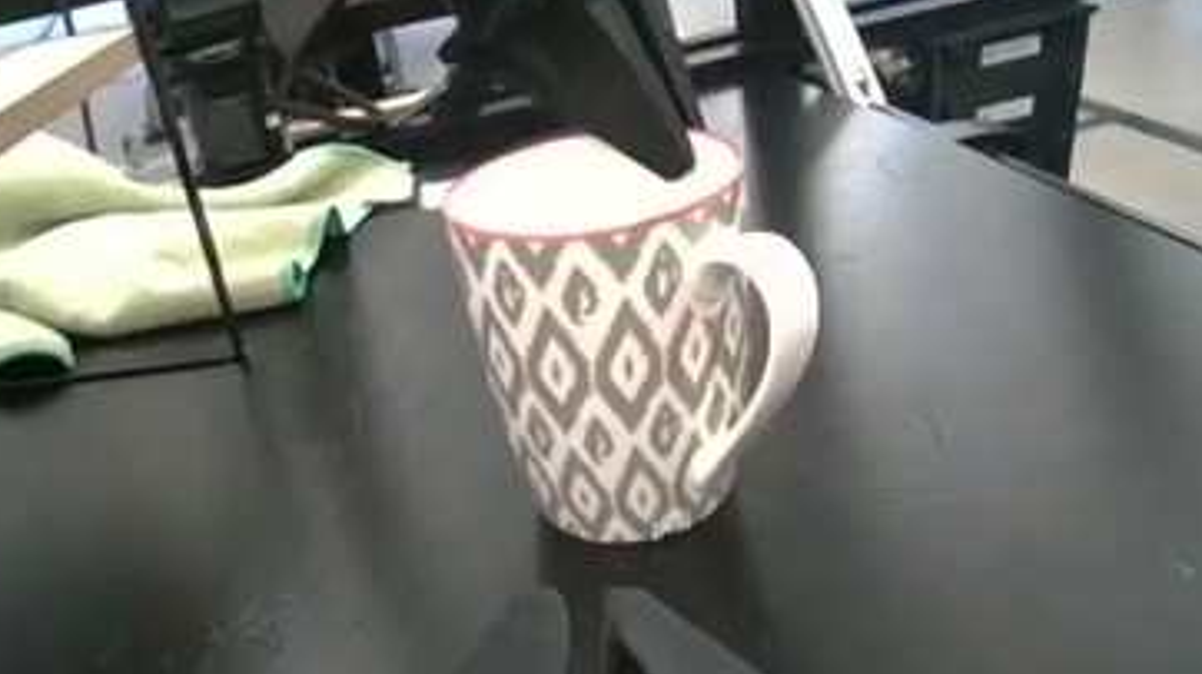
the white mug at (605, 253) width: 93 millimetres
distance between the handle at (762, 253) and the white mug at (605, 253): 42 millimetres
the handle at (762, 253) observed depth: 275 millimetres
